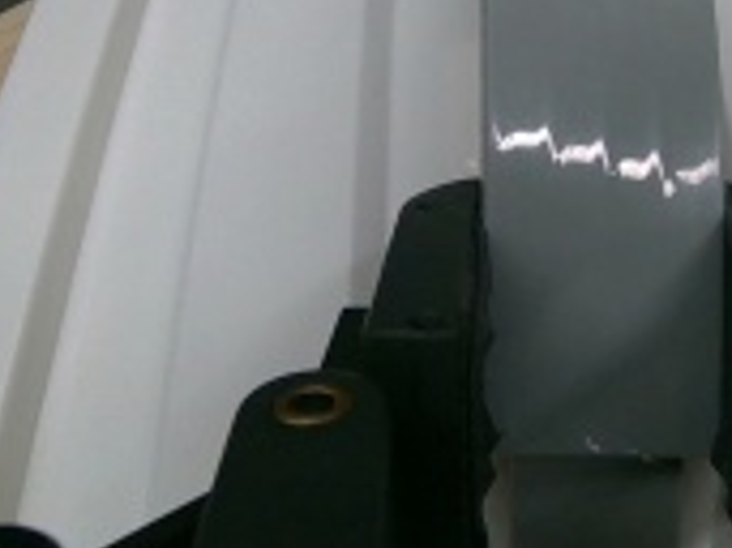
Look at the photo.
Please report how much more distance separates the camera from the grey handle located at (597, 130) than from point (387, 374). Measure in m. Number only.
0.02
Please report how much more distance separates the camera from point (485, 224) than from point (413, 318). Measure in m. Number only.
0.02
Please report how much more distance separates the camera from point (618, 23) than from point (306, 494). Measure in m. Number only.
0.04
Tell me the distance between the camera and point (610, 288). Measure in m. Number only.
0.10
From where this photo was taken, how far away is point (644, 233)? Measure in m. Number only.
0.10
